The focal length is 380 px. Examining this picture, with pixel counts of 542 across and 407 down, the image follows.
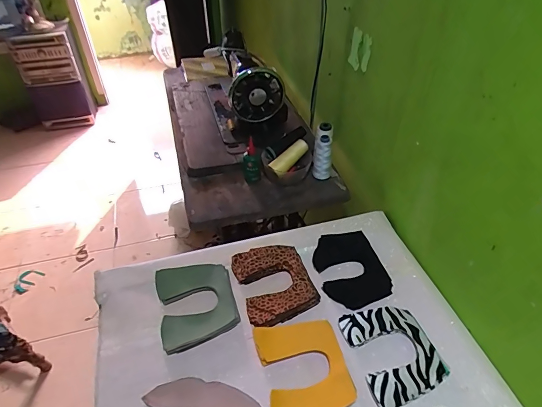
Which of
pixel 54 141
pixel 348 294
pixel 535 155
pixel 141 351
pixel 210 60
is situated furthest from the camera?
pixel 54 141

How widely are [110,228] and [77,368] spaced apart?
71.1 cm

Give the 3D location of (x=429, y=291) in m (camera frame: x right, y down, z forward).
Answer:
(0.305, 0.168, 0.727)

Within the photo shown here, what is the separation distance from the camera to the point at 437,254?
683mm

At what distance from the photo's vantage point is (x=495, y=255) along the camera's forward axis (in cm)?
56.0

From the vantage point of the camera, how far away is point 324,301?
692 millimetres

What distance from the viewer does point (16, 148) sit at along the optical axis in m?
2.45

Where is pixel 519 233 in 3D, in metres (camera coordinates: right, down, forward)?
(0.339, 0.040, 0.516)

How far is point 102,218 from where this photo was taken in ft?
6.68

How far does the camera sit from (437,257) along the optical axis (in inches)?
26.85

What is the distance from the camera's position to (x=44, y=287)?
1.66 m

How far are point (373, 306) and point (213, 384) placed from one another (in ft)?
0.98

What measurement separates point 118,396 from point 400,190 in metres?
0.63

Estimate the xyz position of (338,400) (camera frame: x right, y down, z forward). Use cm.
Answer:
(9.6, 28.0, 53.9)

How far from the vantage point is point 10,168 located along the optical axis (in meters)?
2.41

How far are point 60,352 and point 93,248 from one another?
512 mm

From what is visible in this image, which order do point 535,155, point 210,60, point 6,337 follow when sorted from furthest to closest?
point 210,60 > point 6,337 > point 535,155

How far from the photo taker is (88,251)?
1779mm

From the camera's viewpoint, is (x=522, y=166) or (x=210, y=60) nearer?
(x=522, y=166)

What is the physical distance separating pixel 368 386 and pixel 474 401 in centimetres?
15.6

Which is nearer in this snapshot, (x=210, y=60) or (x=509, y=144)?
(x=509, y=144)

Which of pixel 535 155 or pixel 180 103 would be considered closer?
pixel 535 155

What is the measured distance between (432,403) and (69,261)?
5.509 ft
